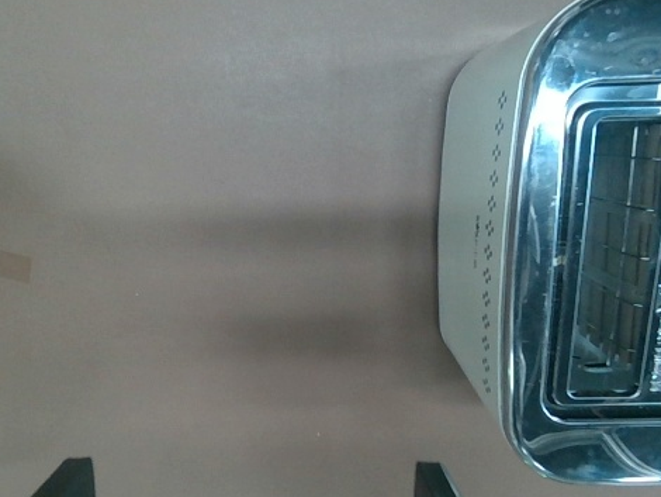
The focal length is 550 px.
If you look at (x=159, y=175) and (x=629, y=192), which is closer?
(x=629, y=192)

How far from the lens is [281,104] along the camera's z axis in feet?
1.400

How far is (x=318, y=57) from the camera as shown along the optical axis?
0.421 metres

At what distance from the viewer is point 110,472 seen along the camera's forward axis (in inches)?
19.10

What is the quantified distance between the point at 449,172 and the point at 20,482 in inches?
18.73

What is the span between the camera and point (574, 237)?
0.878 feet

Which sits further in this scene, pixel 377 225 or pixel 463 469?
pixel 463 469

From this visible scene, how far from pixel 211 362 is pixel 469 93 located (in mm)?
296

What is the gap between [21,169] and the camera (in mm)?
429

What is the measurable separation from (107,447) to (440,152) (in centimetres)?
39.1

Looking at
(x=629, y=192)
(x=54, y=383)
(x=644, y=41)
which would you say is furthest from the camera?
(x=54, y=383)

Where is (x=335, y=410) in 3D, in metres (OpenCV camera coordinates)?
(0.004, 0.144, 0.479)

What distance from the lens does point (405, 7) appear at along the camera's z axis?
0.416m

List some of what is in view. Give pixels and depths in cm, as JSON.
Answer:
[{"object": "chrome two-slot toaster", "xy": [602, 309], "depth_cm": 29.2}]

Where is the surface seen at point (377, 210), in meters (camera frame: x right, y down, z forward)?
(0.037, -0.030, 0.445)

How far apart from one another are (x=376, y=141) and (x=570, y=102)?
0.638 feet

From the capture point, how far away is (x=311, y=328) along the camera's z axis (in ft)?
1.519

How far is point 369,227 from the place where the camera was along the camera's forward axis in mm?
447
